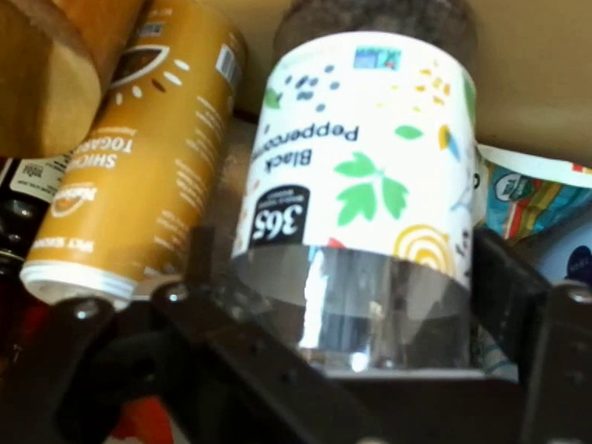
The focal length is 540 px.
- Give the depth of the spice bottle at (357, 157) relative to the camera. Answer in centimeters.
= 13.3
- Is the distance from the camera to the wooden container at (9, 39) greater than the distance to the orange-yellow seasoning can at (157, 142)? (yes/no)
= no
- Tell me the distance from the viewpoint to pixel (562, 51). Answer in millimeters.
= 189
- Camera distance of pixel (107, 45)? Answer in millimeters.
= 153
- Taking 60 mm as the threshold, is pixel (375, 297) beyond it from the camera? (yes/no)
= yes
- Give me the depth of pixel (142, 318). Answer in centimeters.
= 11.6
